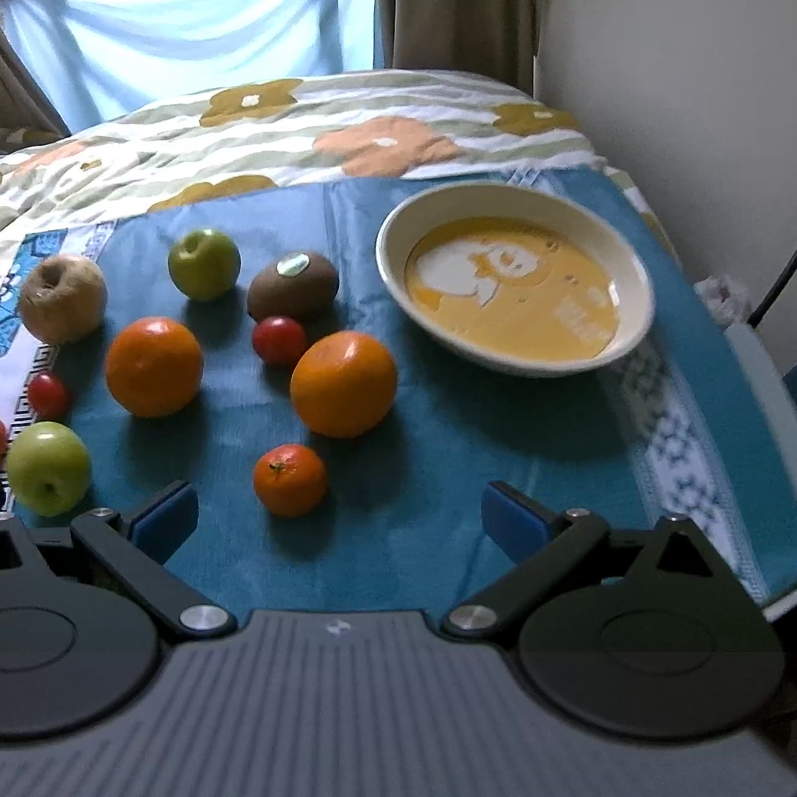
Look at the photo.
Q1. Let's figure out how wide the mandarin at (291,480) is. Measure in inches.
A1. 1.5

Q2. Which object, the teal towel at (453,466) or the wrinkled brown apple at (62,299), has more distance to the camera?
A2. wrinkled brown apple

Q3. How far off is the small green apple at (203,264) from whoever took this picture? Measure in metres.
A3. 0.306

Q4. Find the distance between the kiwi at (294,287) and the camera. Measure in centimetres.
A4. 29.0

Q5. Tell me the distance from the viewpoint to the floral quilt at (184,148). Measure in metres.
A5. 0.951

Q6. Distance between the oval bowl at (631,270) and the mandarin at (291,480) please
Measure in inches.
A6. 11.1

